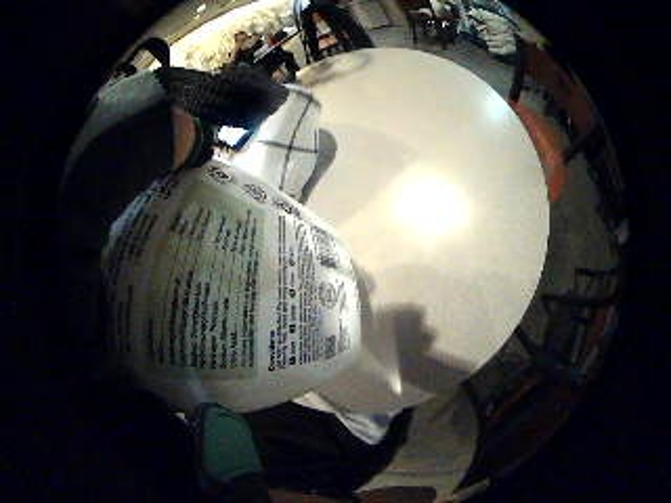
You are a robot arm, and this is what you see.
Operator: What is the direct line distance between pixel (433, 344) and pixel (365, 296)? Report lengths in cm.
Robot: 7.9 centimetres.
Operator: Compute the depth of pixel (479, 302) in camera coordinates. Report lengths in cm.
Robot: 9.9 centimetres.
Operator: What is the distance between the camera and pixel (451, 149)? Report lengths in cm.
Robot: 11.5 centimetres.
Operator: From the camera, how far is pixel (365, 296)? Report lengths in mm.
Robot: 145 millimetres.
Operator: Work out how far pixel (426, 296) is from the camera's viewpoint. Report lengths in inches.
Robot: 4.8 inches.
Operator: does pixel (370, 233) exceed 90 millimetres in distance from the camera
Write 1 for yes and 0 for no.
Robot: 1
